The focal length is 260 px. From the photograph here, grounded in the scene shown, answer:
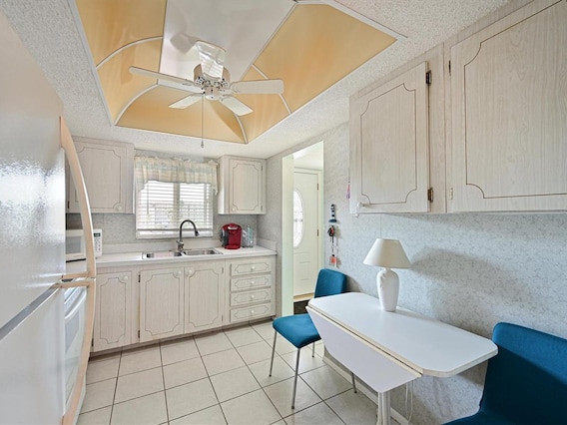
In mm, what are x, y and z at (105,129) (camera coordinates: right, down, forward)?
(-1733, -810, 2506)

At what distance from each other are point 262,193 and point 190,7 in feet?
7.97

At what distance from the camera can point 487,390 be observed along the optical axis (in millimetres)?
1293

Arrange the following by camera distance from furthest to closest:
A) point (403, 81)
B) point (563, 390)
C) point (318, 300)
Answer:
point (318, 300)
point (403, 81)
point (563, 390)

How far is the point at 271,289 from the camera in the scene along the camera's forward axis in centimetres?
344

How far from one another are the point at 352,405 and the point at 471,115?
2096 millimetres

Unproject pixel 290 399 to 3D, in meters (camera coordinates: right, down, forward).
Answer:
(0.06, 1.46, 2.04)

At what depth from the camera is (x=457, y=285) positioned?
1.56 meters

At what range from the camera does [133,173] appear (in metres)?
3.01

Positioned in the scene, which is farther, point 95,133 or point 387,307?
point 95,133

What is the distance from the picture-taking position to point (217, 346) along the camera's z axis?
2.84 meters

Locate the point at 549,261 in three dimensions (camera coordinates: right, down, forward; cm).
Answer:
(122, 23, 122)

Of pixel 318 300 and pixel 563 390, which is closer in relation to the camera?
pixel 563 390

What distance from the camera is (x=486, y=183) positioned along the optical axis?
117 centimetres

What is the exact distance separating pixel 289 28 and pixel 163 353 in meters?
3.13

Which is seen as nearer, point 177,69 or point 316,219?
point 177,69

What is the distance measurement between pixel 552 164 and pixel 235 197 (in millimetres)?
3074

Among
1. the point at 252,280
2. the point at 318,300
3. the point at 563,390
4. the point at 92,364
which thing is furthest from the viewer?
the point at 252,280

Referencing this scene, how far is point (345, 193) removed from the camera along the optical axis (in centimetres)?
243

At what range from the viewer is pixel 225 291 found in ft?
10.4

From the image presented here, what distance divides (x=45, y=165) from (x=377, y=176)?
5.21ft

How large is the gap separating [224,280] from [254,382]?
47.3 inches

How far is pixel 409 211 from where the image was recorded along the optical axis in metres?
1.48
